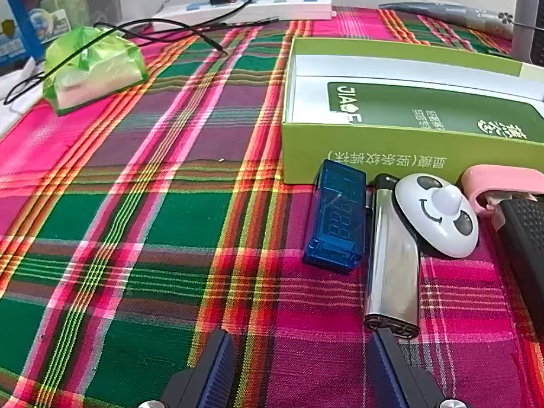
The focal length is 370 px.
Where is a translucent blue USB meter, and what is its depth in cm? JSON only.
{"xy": [338, 205], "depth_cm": 15.3}
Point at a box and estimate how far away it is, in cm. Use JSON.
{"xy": [371, 106], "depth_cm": 24.2}
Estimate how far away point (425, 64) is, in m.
0.270
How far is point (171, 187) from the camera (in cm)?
18.8
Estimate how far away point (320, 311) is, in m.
0.137
